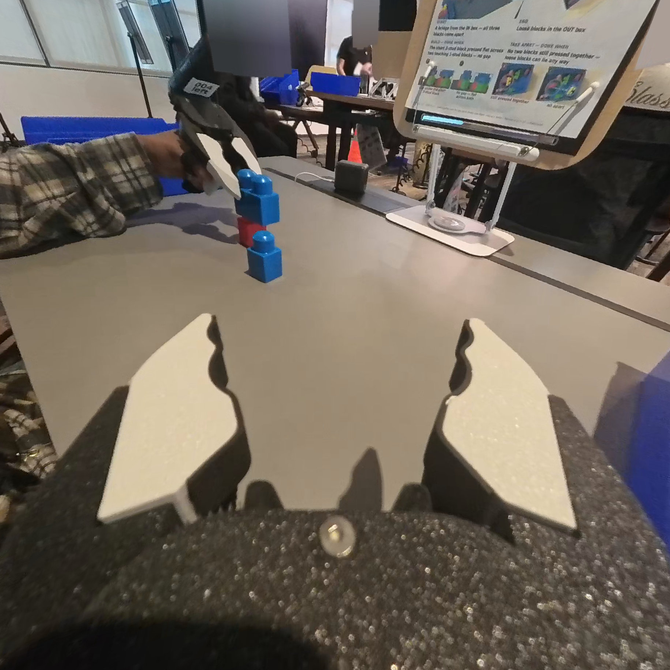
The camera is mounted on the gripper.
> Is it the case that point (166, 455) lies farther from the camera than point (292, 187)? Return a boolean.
false
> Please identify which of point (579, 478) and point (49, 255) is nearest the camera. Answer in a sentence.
That would be point (579, 478).
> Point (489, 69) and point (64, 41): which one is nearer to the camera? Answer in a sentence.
The closer one is point (489, 69).
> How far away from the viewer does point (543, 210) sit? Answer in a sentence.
It's 103.6 cm away.
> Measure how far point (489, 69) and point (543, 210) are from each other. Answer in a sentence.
I get 79.8 cm.
